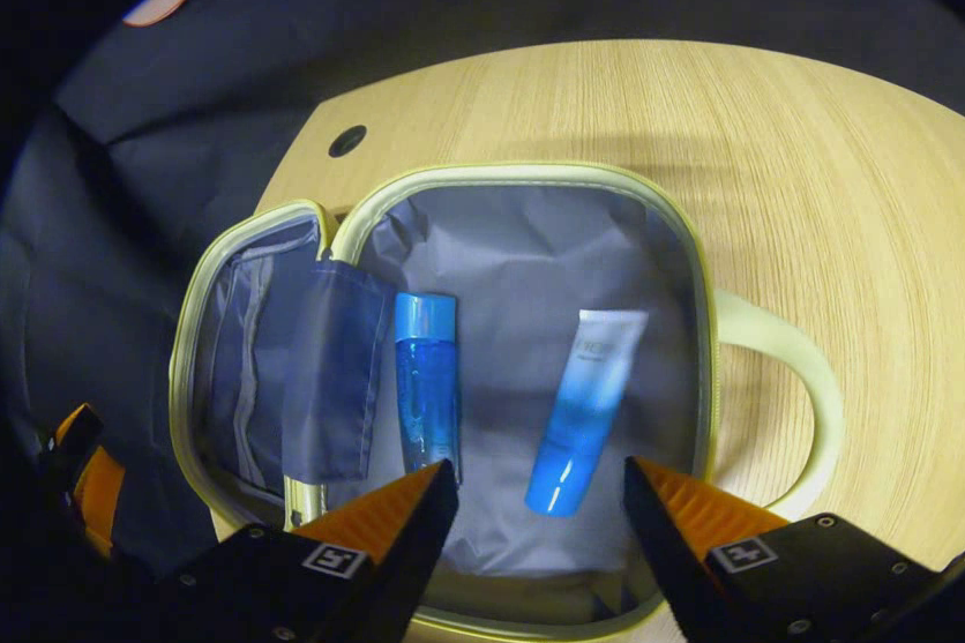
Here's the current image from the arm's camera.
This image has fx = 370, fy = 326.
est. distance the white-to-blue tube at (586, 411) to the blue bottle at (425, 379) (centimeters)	9.8
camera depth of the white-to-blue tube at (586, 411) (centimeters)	19.2
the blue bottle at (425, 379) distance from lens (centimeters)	21.5
